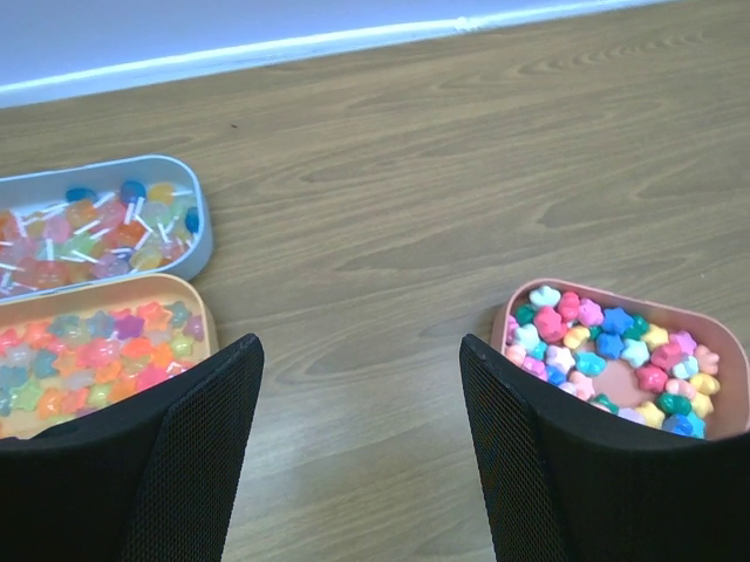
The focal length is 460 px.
1. gripper pushed 2 in where it points... still short of the pink tray near (730, 418)?
yes
2. Should the TCP slide left or right to align with the pink tray near (730, 418)?
right
